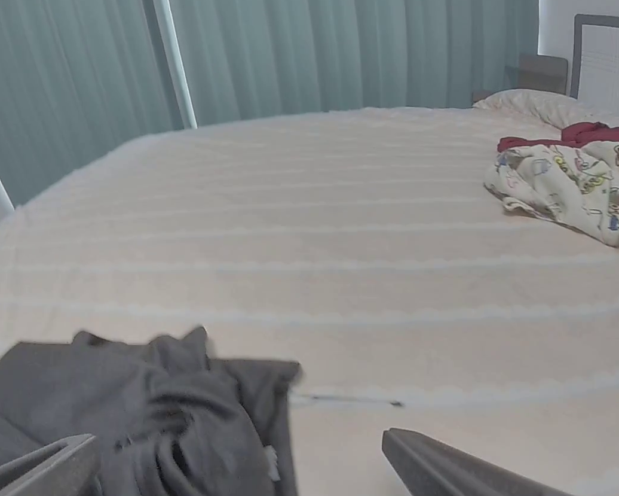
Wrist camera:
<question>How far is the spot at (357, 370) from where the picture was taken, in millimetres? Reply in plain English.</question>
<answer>The z-distance from the camera to the spot at (357, 370) is 223 millimetres.</answer>
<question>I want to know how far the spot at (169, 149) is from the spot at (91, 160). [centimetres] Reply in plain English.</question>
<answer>The actual distance between the spot at (169, 149) and the spot at (91, 160) is close to 110.9 centimetres.</answer>
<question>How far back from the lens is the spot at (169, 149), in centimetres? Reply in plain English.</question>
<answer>The range from the camera to the spot at (169, 149) is 92.4 centimetres.</answer>
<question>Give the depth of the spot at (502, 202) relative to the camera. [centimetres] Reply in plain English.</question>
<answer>The camera is separated from the spot at (502, 202) by 44.7 centimetres.</answer>
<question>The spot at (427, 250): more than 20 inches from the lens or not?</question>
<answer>No.</answer>
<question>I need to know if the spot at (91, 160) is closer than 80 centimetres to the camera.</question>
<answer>No.</answer>
